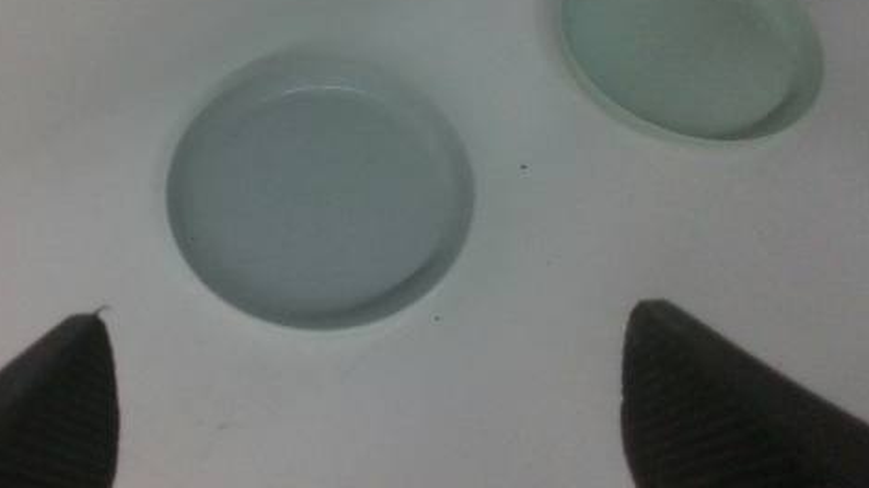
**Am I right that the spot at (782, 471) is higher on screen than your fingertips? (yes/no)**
No

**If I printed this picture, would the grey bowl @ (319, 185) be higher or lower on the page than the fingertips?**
Higher

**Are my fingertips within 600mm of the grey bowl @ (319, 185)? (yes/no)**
Yes

